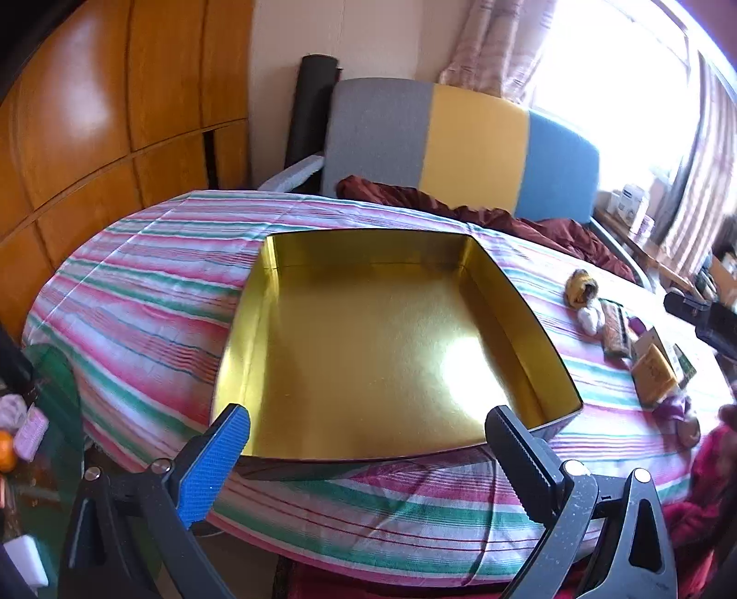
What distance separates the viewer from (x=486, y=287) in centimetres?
32.8

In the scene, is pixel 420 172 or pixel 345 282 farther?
pixel 420 172

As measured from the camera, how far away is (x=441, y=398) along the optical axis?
0.23 metres

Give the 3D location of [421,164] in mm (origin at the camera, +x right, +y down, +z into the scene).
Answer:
(201, -565, 897)

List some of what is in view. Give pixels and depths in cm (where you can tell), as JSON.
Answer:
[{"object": "striped tablecloth", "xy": [138, 295], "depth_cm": 30.4}, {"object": "red sleeve", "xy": [709, 488]}, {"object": "shallow gold-lined box", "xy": [368, 350], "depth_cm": 26.8}]

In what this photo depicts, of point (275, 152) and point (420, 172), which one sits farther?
point (275, 152)

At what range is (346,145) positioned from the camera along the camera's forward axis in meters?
0.91

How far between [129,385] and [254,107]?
4.710 feet

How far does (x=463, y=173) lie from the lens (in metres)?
0.88

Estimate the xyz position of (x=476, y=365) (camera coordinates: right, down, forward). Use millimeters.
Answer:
(110, 43, 263)

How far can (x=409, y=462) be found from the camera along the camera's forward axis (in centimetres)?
16.0

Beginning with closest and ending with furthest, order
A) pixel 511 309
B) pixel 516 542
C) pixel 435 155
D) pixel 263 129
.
pixel 516 542 < pixel 511 309 < pixel 435 155 < pixel 263 129

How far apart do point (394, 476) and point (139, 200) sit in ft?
3.27

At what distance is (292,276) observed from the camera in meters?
0.34

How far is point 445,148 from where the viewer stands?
33.41 inches

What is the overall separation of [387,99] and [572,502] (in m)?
1.14

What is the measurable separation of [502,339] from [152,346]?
0.39m

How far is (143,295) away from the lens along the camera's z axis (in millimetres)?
305
